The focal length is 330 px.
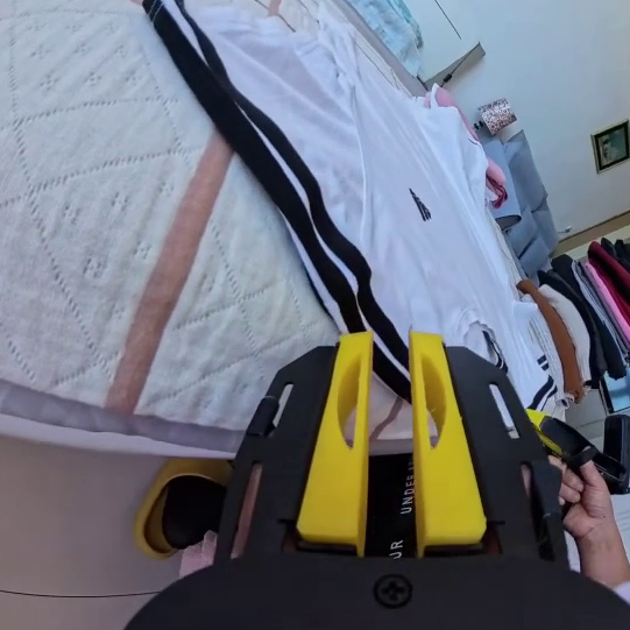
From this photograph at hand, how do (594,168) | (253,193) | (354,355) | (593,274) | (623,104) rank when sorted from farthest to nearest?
(594,168) > (623,104) > (593,274) > (253,193) > (354,355)

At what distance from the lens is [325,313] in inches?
7.68

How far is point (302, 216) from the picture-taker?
0.535ft

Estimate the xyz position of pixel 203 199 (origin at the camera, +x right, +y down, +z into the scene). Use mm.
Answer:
(-51, -51, 140)

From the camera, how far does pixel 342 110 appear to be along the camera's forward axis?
0.841 feet

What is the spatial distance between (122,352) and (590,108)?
3.945 metres

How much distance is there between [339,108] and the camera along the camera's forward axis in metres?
0.252

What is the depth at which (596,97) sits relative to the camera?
1.966 meters

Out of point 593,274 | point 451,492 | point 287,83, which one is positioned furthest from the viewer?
point 593,274

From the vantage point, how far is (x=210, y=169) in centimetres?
14.4

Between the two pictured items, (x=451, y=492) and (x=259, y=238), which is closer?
(x=451, y=492)

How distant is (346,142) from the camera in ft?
0.798

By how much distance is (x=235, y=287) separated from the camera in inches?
5.99

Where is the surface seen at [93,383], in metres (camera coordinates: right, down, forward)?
(-0.099, 0.028, 0.127)

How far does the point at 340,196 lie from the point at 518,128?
3424 millimetres

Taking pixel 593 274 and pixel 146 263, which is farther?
pixel 593 274

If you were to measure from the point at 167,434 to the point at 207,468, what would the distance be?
527 mm

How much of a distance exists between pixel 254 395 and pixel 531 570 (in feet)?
0.516

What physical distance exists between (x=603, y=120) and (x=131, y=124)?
4105mm

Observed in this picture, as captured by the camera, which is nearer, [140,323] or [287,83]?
[140,323]

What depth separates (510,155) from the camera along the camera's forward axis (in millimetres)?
2476

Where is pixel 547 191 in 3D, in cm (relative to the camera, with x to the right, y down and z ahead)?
(270.6, -156.4, 312.0)

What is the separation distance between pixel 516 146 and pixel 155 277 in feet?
11.133
